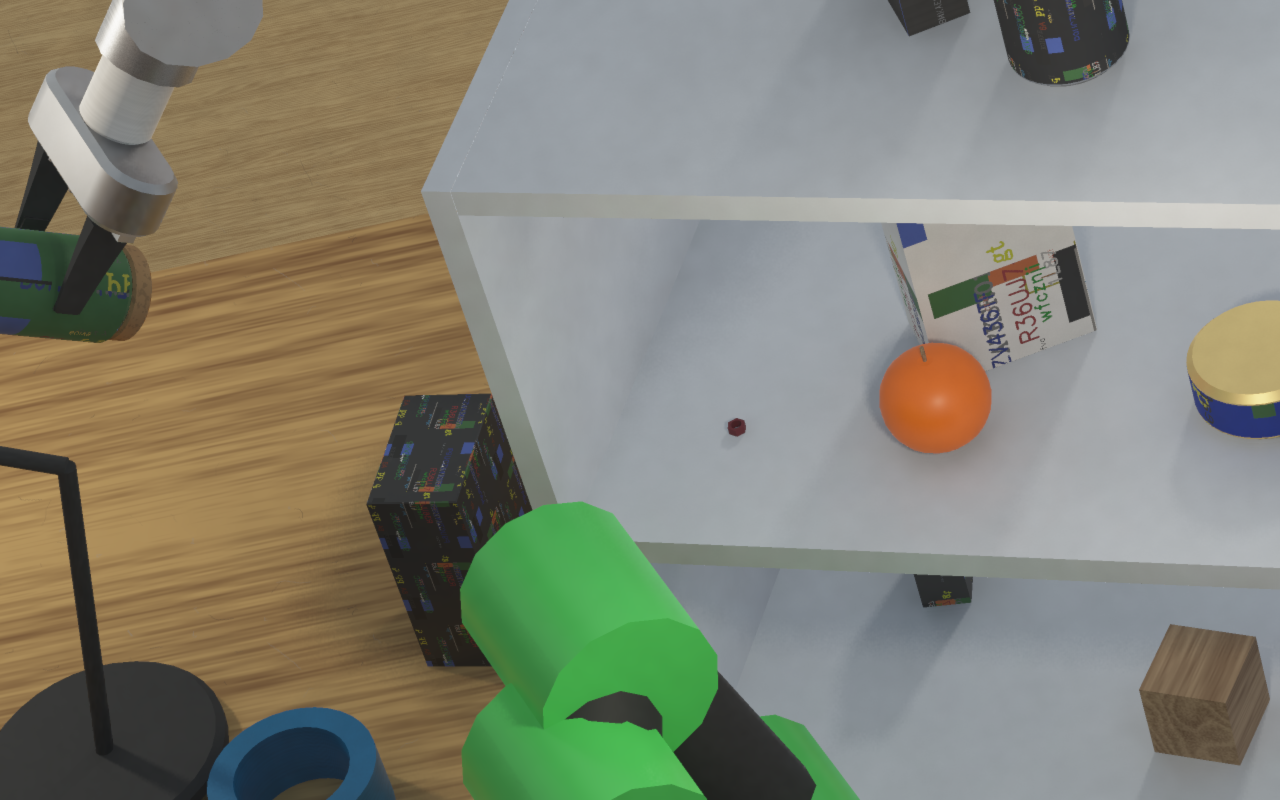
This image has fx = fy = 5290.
<question>Please determine how far apart point (x=1047, y=412) and the block at (x=1204, y=694) are.</question>
<answer>Roughly 0.22 metres</answer>
<question>How far away does the box at (x=443, y=511) sit from the point where this was shot?</question>
<answer>Roughly 3.31 metres</answer>
<question>Straight-line distance, the box at (x=443, y=511) to the jar at (x=42, y=280)?</question>
<answer>Roughly 0.32 metres</answer>
<question>If I drew a straight line from the nut at (x=736, y=424) to point (x=367, y=583), how long would it be?</question>
<answer>Roughly 0.48 metres</answer>
